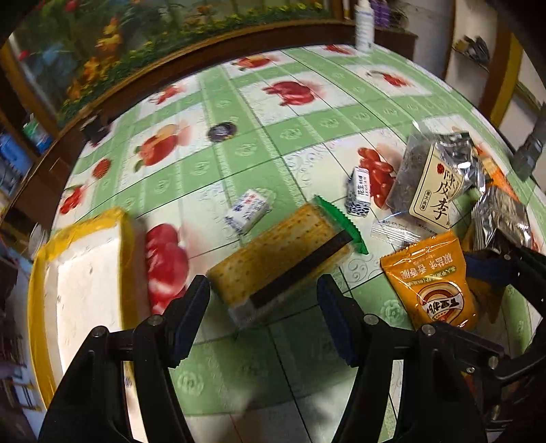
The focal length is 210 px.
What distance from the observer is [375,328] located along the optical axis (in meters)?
0.07

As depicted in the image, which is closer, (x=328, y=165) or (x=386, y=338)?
(x=386, y=338)

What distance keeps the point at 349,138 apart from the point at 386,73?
0.853ft

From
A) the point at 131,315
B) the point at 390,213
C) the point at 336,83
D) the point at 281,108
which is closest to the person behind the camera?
the point at 131,315

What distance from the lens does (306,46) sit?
376 millimetres

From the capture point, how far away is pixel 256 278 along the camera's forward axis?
0.418 ft

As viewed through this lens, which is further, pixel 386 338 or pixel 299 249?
pixel 299 249

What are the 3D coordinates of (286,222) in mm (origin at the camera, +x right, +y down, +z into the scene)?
(16, -1, 142)

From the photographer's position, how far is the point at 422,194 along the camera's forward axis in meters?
0.12

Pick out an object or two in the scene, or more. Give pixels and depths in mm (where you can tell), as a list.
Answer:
- cracker pack (283, 262): 129 mm
- yellow tray (36, 273)

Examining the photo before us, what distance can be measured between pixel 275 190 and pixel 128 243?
132mm

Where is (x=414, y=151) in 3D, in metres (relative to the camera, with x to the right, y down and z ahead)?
(0.120, -0.057, 0.127)

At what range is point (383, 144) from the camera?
186 mm

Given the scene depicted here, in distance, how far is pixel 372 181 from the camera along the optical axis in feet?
0.55

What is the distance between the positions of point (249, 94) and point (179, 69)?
0.86 m

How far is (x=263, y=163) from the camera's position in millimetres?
197

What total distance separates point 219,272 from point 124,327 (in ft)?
0.25

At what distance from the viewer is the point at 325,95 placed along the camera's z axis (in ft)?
0.81
